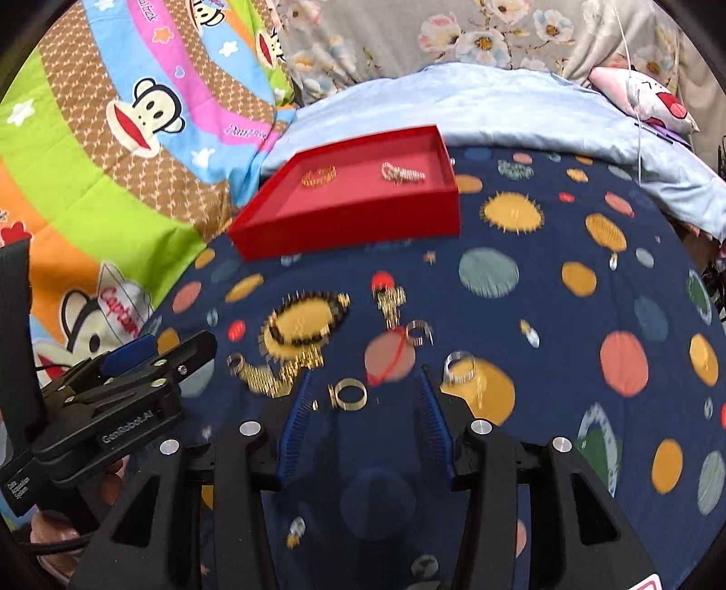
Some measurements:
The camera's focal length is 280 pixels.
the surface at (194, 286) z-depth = 316 millimeters.
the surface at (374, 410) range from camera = 165 millimeters.
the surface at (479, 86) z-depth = 629 millimeters.
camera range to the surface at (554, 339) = 157 millimeters.
